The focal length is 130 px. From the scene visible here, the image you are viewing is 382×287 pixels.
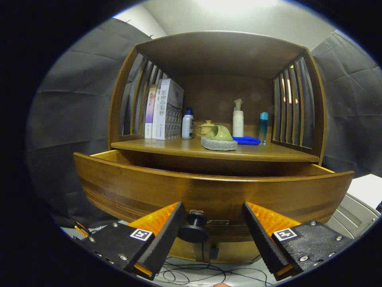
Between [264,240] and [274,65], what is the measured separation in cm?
59.2

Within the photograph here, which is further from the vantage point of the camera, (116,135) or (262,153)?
(116,135)

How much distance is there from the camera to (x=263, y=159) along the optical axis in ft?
0.751

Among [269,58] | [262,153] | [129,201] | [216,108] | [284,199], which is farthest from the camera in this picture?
[216,108]

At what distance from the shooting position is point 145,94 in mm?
443

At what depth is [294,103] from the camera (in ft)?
0.997

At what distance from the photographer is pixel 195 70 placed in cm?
52.7

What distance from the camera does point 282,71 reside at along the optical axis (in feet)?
1.174

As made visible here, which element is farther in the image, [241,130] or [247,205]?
[241,130]

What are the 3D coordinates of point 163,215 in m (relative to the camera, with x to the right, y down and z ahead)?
(-0.031, 0.082, 0.111)

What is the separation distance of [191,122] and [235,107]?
0.202 m

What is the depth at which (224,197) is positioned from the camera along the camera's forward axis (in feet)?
0.421

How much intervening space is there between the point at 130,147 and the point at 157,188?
199mm

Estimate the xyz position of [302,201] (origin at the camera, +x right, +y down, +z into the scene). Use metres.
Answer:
(0.140, 0.086, 0.106)

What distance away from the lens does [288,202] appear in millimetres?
111

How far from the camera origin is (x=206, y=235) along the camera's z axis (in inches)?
3.95

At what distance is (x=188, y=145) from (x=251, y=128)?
36.5cm

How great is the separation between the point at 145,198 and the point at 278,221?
0.154m

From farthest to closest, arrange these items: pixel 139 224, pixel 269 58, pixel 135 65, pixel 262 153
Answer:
1. pixel 135 65
2. pixel 269 58
3. pixel 262 153
4. pixel 139 224

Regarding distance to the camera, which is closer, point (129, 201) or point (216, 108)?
point (129, 201)

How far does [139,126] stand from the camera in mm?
449

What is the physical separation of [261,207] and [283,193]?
36mm

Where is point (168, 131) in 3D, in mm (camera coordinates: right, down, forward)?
(-81, -48, 460)
